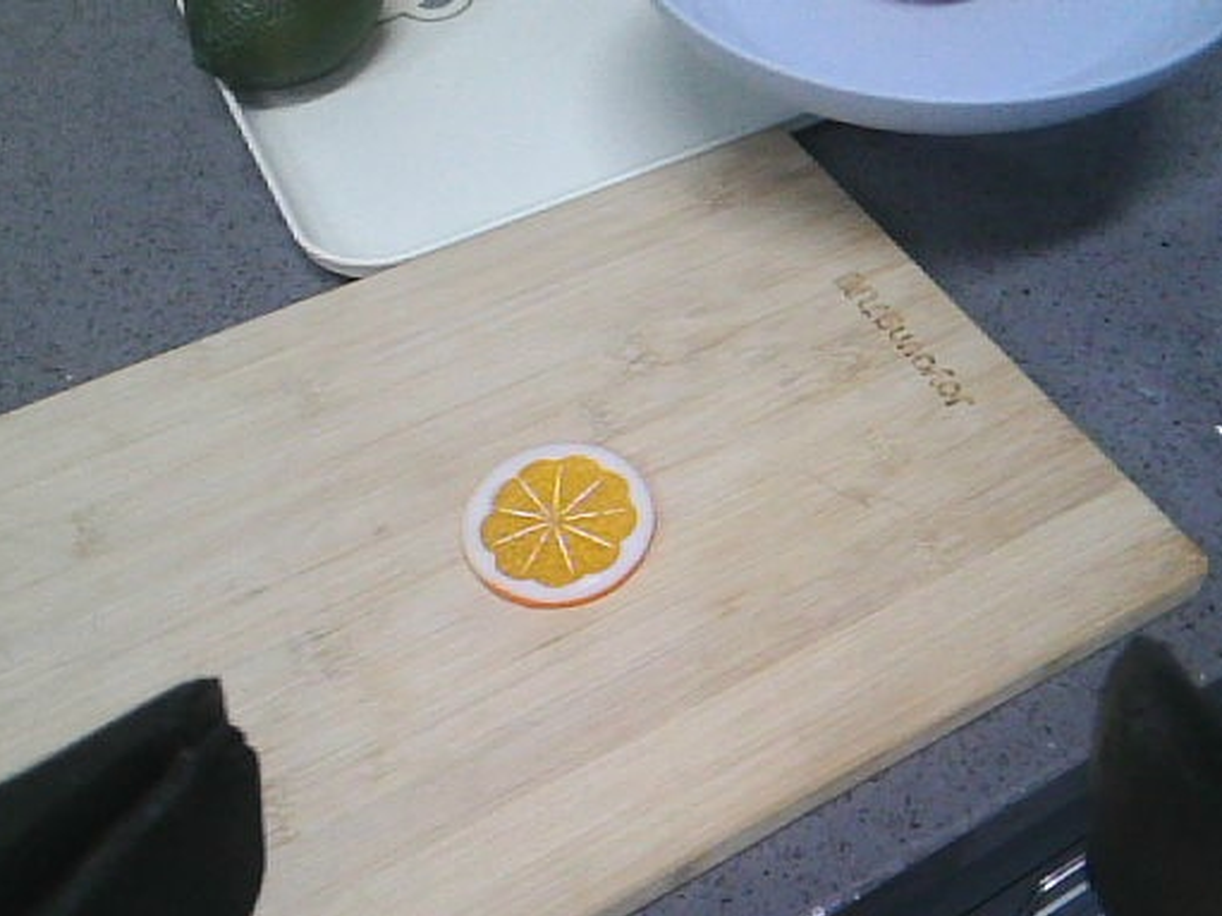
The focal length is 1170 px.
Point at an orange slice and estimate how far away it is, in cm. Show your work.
Location: (563, 515)
Opposite edges: (462, 524), (654, 524)
Span in pixels = 654 - 462 = 192 px
Real span ≈ 5.7 cm
Depth = focal length · real span / span in pixels = 1170 · 5.7 / 192 = 34.7 cm
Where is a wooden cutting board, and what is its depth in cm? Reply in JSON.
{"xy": [897, 539], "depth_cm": 34.6}
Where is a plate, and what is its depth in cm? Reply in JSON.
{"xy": [902, 65], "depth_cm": 43.2}
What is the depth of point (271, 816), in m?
0.301
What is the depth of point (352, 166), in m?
0.473
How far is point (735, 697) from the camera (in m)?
0.318
